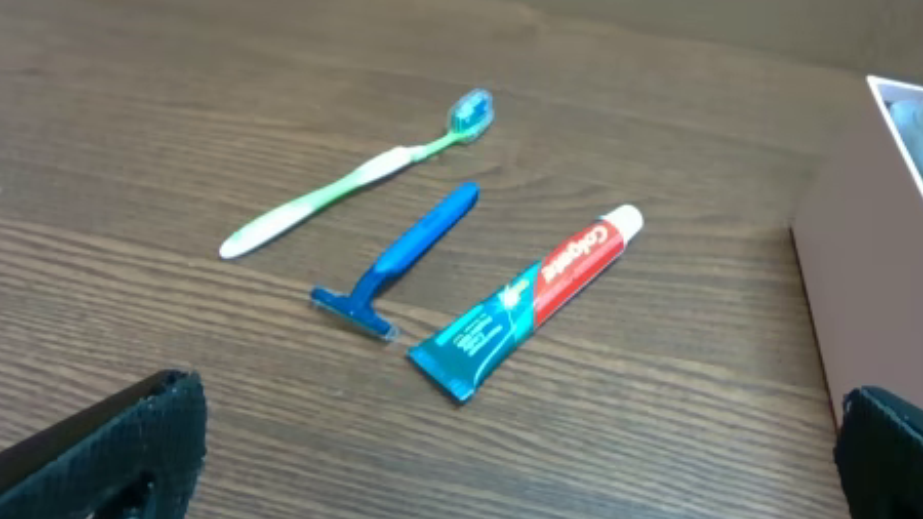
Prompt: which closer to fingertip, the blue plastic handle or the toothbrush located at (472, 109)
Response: the blue plastic handle

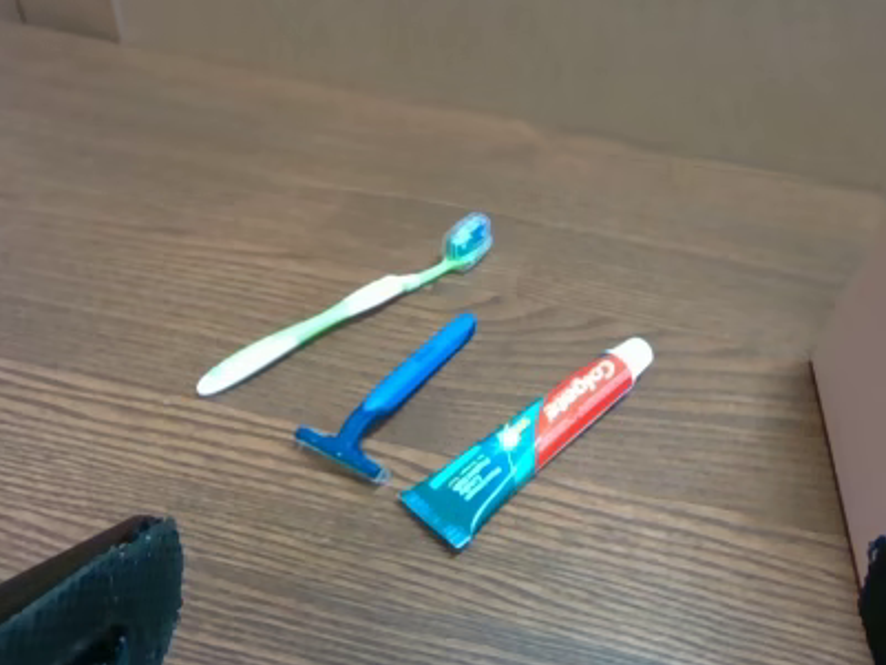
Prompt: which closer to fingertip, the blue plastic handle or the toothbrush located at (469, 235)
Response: the blue plastic handle

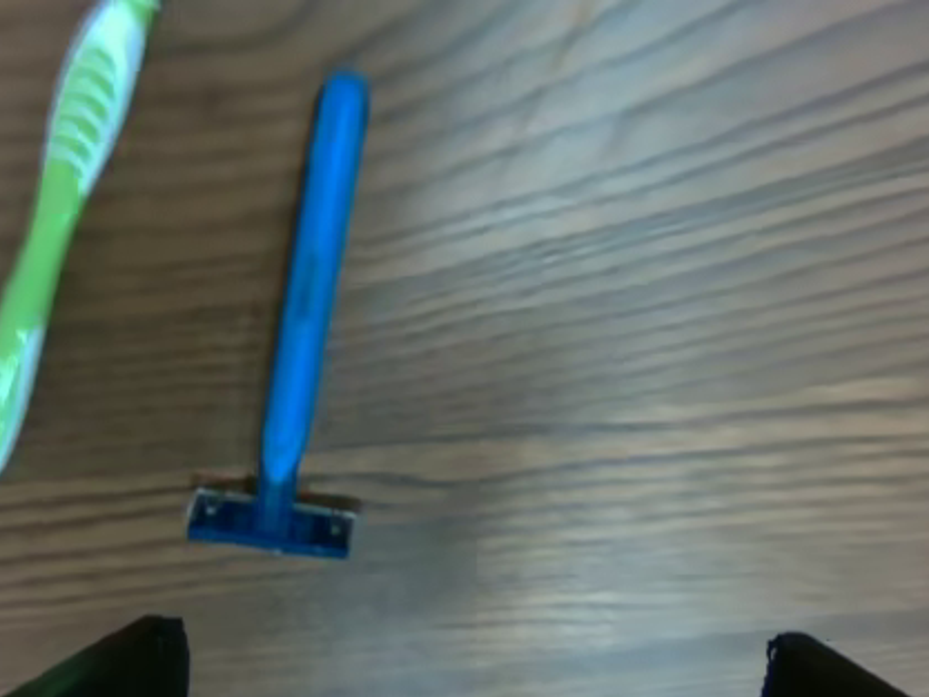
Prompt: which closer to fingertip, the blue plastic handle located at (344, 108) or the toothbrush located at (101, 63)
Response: the blue plastic handle

